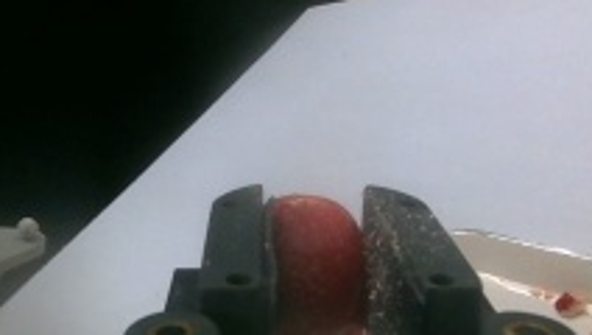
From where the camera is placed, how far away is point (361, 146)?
375 mm

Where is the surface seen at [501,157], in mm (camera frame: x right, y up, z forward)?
(99, 4, 301)

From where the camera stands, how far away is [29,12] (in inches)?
39.05

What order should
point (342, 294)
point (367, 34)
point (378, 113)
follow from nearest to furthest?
1. point (342, 294)
2. point (378, 113)
3. point (367, 34)

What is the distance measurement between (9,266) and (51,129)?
931mm

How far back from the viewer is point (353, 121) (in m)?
0.402

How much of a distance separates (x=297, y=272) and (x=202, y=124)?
45.5 cm

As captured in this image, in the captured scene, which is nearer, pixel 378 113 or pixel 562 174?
pixel 562 174

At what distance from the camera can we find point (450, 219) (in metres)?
0.286

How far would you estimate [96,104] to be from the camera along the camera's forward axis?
1.041 meters

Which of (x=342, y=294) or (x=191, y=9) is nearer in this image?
(x=342, y=294)

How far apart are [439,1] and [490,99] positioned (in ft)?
0.500

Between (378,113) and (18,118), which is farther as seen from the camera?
(18,118)

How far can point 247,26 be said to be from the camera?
3.697 ft

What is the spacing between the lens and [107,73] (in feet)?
3.424

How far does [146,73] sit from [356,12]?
0.615m

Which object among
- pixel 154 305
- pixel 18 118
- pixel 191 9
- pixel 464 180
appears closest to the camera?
pixel 464 180

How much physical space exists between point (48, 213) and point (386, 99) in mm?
797

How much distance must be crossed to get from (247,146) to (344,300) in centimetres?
36.7

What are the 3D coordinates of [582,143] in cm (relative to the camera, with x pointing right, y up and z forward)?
(12.8, 1.0, 28.1)

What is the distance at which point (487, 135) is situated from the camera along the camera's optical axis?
1.052ft

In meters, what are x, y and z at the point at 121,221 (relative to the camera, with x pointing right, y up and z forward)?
(-0.139, -0.043, 0.475)

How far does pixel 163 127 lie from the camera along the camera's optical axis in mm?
1092
